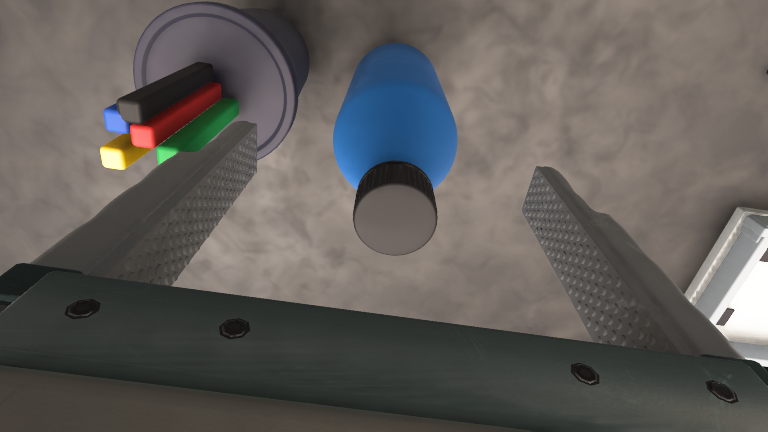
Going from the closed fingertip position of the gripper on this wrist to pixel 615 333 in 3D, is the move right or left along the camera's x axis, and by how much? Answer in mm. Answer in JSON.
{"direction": "right", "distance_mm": 61}

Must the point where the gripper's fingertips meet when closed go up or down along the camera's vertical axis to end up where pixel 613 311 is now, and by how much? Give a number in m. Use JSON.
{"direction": "down", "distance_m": 0.050}

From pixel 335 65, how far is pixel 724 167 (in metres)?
0.346

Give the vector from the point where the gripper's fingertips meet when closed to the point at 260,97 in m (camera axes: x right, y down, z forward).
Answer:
(-0.076, -0.046, 0.049)

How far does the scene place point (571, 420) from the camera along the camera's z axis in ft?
0.214

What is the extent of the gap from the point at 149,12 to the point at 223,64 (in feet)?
0.466

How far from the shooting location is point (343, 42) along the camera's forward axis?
34.2cm

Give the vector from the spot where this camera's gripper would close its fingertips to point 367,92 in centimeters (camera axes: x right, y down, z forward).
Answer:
(-1.3, -3.9, 1.3)

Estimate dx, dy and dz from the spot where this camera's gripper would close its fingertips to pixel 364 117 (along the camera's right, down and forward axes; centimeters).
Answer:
(-1.4, -2.5, 0.3)

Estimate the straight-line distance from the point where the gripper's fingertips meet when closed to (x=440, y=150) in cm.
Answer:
2.4

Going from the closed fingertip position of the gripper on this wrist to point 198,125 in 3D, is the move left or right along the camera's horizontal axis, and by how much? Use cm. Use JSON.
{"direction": "left", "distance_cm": 9.4}

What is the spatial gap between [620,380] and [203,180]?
0.415 ft

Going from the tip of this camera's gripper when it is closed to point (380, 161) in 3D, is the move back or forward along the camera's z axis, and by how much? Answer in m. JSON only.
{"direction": "back", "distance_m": 0.020}

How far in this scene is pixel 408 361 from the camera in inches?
2.79

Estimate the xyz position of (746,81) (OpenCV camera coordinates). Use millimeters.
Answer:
(287, -106, 350)

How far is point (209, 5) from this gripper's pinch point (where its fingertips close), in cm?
13.3

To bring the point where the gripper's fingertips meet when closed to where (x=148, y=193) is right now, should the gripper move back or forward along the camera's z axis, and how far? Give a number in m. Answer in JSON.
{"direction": "back", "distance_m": 0.080}

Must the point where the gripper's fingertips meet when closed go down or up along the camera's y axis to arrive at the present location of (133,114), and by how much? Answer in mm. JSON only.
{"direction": "up", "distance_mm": 19}

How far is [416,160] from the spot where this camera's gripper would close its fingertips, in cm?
1.9

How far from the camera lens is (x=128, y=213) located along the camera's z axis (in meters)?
0.116
